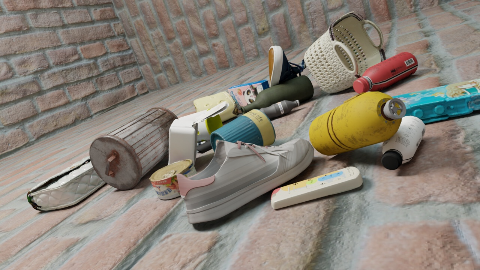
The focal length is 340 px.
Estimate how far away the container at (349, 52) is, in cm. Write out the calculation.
Endpoints: (313, 78), (377, 26)
Actual span: about 23.0 cm
Apparent span = sqrt((377 - 313)^2 + (78 - 26)^2) = 82 px
Depth = focal length * actual span / apparent span = 340 * 23.0 / 82 = 95.4 cm
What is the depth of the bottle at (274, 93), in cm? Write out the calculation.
Endpoints: (242, 111), (312, 84)
Actual span: about 21.1 cm
Apparent span = sqrt((312 - 242)^2 + (111 - 84)^2) = 75 px
Depth = focal length * actual span / apparent span = 340 * 21.1 / 75 = 95.7 cm
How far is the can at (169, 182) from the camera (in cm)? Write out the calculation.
Endpoints: (154, 189), (196, 170)
Actual span: about 8.7 cm
Apparent span = sqrt((196 - 154)^2 + (189 - 170)^2) = 46 px
Depth = focal length * actual span / apparent span = 340 * 8.7 / 46 = 64.3 cm
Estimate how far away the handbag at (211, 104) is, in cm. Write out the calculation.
Endpoints: (196, 111), (234, 101)
Actual span: about 12.4 cm
Apparent span = sqrt((234 - 196)^2 + (111 - 101)^2) = 39 px
Depth = focal length * actual span / apparent span = 340 * 12.4 / 39 = 108.1 cm
